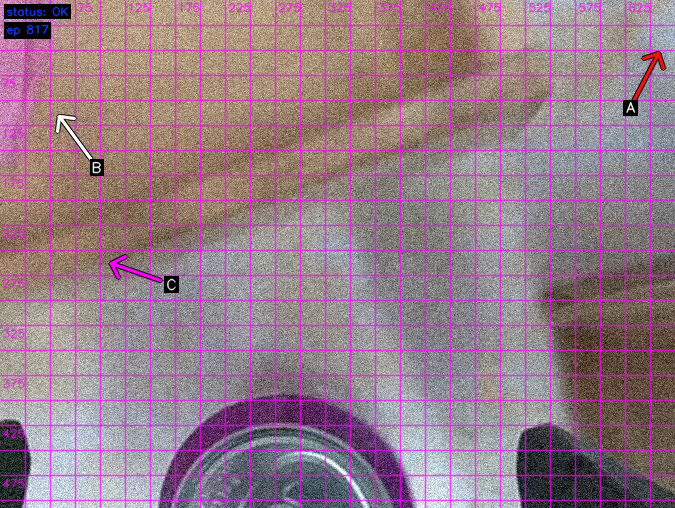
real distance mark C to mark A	20.4cm
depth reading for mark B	31.2cm
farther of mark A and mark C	mark A
